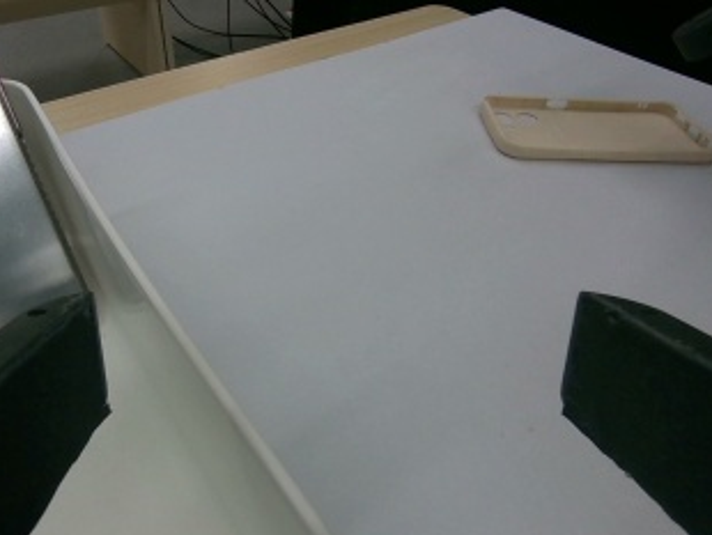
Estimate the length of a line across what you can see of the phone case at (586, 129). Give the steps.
True size ≈ 17.9 cm
Edges: (485, 127), (710, 133)
Apparent size = √((710 − 485)² + (133 − 127)²) = 225 px
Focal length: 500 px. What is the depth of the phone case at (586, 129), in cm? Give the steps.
Distance from the camera = focal length × true size ÷ apparent size = 500 × 17.9 ÷ 225 = 39.8 cm
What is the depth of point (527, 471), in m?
0.210
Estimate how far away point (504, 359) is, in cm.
25.0
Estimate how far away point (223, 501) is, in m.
0.193
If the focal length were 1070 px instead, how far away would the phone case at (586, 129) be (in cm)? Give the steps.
Distance from the camera = focal length × true size ÷ apparent size = 1070 × 17.9 ÷ 225 = 85.1 cm
